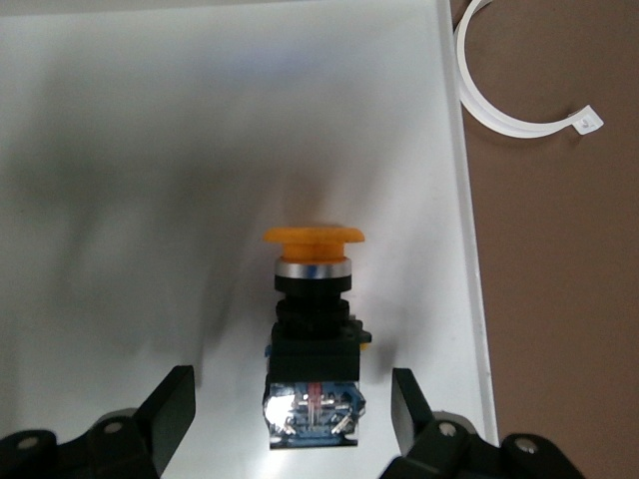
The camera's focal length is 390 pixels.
How far is the spot at (67, 74) from me, looking through this camera?
Answer:
~15.4 centimetres
Find the push button and give the pixel.
Answer:
(313, 329)
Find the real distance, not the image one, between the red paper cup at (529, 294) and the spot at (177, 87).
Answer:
Not in frame
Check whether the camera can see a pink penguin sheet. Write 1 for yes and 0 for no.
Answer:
0
